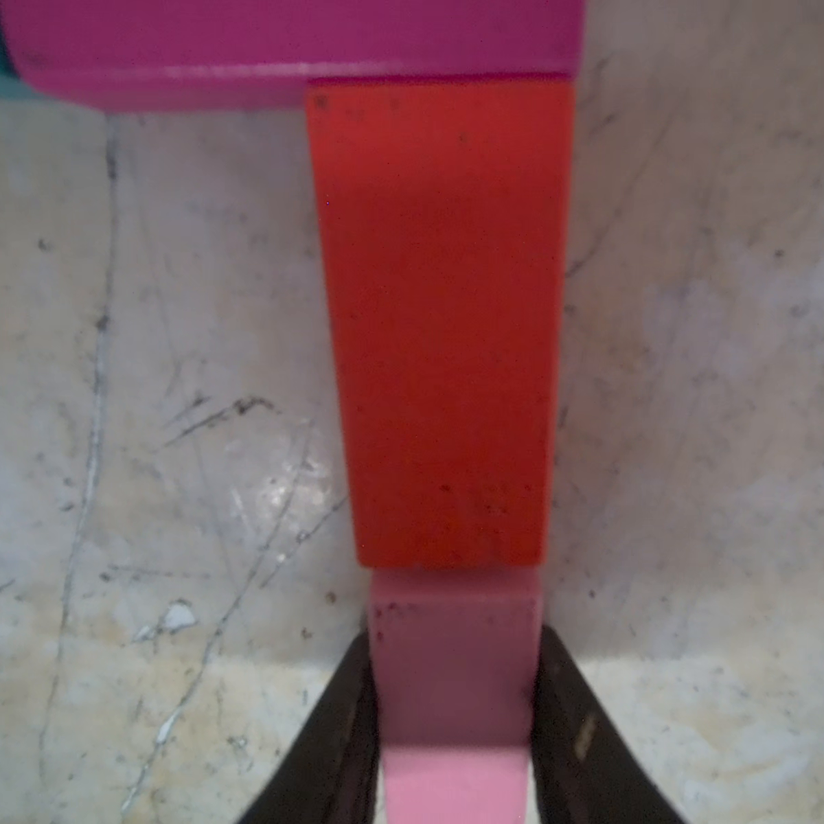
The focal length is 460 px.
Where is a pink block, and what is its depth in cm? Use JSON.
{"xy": [455, 625], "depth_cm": 7.8}
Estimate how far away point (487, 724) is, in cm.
8.5
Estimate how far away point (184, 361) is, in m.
0.077
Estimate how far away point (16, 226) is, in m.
0.070
